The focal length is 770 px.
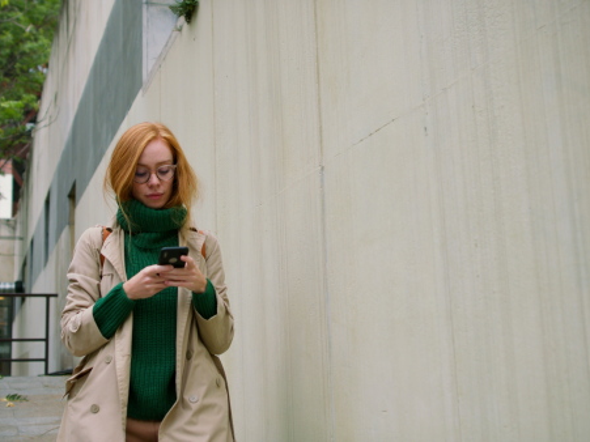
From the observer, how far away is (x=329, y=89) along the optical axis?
3.06 meters

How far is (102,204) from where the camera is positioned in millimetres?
9737

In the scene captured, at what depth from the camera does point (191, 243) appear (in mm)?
2559

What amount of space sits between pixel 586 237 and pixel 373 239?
41.5 inches

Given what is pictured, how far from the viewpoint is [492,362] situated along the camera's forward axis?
6.48 ft

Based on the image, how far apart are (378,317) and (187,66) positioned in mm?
3403

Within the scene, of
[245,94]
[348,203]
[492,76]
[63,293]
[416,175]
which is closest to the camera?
[492,76]

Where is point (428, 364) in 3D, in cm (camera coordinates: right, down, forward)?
(39, 42, 230)

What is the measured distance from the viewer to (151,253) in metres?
2.51

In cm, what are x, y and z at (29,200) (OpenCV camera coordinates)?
(-888, -68, 2552)

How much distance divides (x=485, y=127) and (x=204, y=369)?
1120 mm

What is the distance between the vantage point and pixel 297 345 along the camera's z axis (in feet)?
11.0

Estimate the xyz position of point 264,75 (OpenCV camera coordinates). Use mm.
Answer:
(-151, -733, 3890)

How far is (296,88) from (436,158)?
4.22ft

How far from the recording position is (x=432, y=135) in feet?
7.58

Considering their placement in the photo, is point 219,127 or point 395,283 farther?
point 219,127

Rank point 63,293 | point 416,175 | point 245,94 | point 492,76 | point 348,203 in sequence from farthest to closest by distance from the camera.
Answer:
1. point 63,293
2. point 245,94
3. point 348,203
4. point 416,175
5. point 492,76

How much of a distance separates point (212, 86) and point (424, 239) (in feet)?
9.49

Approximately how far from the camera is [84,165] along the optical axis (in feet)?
40.2

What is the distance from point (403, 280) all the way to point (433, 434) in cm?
48

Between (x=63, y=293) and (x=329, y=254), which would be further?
(x=63, y=293)

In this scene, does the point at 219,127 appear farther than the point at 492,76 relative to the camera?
Yes

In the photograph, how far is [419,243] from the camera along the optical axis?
2369 mm
